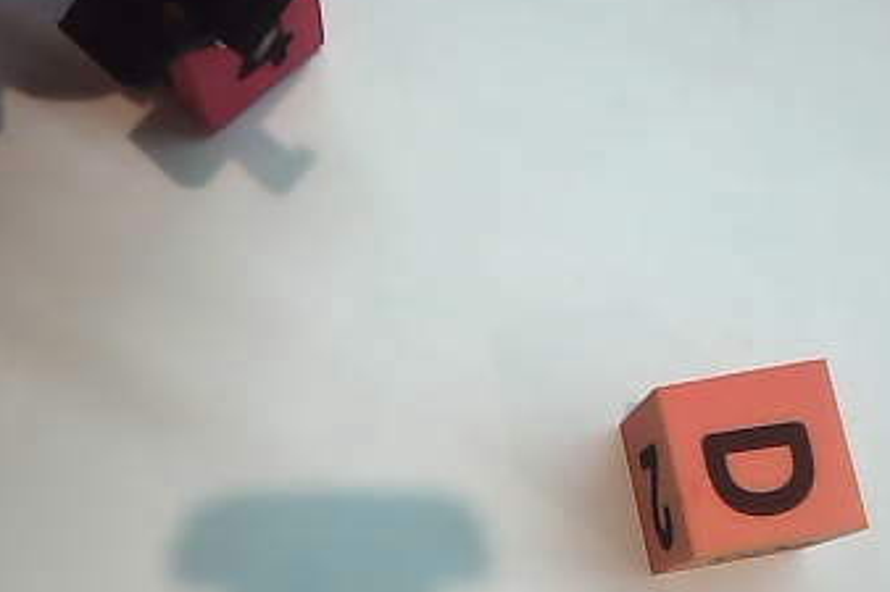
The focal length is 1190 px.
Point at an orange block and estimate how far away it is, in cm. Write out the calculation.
Pixel: (741, 464)
Edge pixels: (635, 486), (846, 444)
Span in pixels = sqrt((846 - 635)^2 + (486 - 444)^2) = 215 px
True span: about 6.5 cm
Depth = focal length * true span / span in pixels = 1190 * 6.5 / 215 = 36.0 cm
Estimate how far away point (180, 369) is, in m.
0.38
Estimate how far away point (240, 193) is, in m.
0.39
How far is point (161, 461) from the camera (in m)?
0.37
